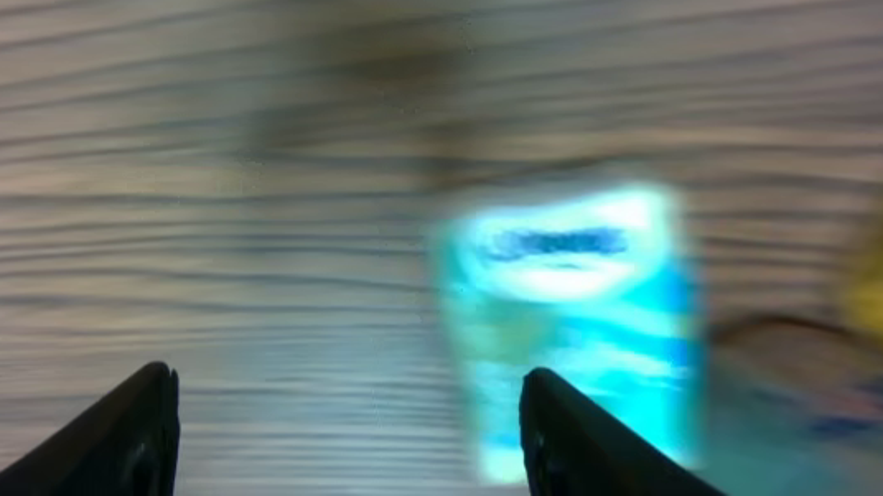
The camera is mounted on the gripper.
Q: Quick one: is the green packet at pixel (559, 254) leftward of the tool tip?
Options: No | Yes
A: No
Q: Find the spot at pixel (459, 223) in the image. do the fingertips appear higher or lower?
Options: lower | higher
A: lower
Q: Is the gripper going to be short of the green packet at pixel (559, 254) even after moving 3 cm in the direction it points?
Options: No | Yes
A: Yes
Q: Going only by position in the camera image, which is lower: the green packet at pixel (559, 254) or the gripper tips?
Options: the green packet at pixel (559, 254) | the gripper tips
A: the gripper tips
